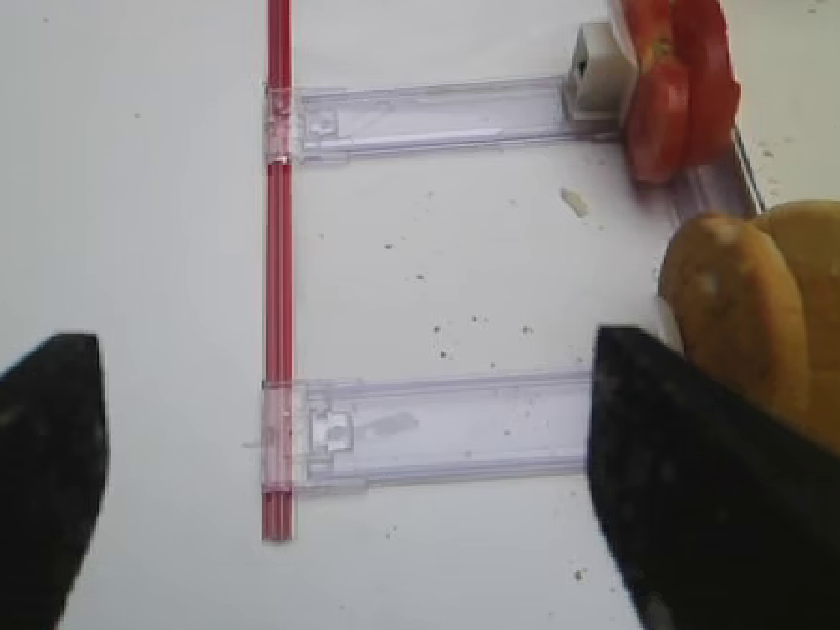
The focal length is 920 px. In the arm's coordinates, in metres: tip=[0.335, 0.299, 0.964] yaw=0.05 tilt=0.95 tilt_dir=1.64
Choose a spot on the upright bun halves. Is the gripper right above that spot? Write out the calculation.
Upright bun halves: at (818, 329)
Spot straight below the gripper: (365, 626)
Offset right in the image ≈ 0.135 m
Offset up in the image ≈ 0.068 m
Image right, in the arm's axes = (cos(yaw), sin(yaw)) = (cos(0.05), sin(0.05)) = (0.999, 0.050)
Image up, in the arm's axes = (-sin(yaw), cos(yaw)) = (-0.050, 0.999)
Move = offset right × image right + offset up × image up = 0.135 × (0.999, 0.050) + 0.068 × (-0.050, 0.999) = (0.131, 0.075) m
New position = tip + move = (0.335, 0.299) + (0.131, 0.075) = (0.466, 0.374) m
Distance to move = √(0.131² + 0.075²) = 0.151 m
Lined up (within 0.02 m)? 0.151 ≥ 0.02, so no
